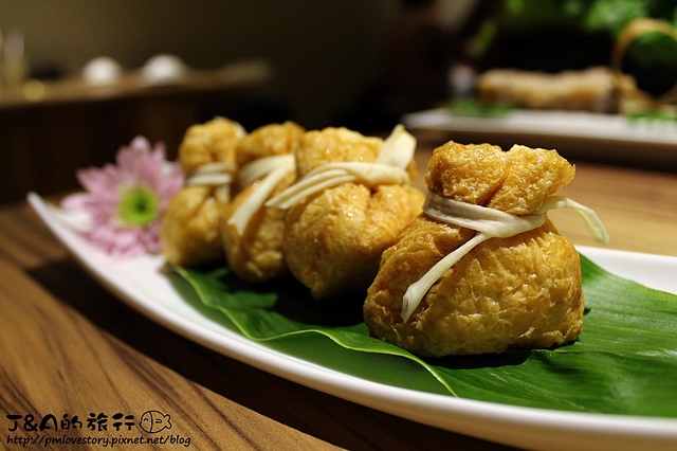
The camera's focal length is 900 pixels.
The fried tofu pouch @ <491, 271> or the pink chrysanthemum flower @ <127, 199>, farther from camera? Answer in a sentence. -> Of the fried tofu pouch @ <491, 271> and the pink chrysanthemum flower @ <127, 199>, the one farther from the camera is the pink chrysanthemum flower.
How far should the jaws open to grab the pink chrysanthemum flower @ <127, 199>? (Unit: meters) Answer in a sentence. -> A grasp on the pink chrysanthemum flower @ <127, 199> requires a jaw opening of about 0.050 meters.
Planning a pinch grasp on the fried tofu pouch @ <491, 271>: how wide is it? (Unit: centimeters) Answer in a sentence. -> The breadth of the fried tofu pouch @ <491, 271> is about 6.4 centimeters.
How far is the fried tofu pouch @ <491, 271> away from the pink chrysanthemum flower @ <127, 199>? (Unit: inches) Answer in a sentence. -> The real-world distance between the fried tofu pouch @ <491, 271> and the pink chrysanthemum flower @ <127, 199> is approximately 7.3 inches.
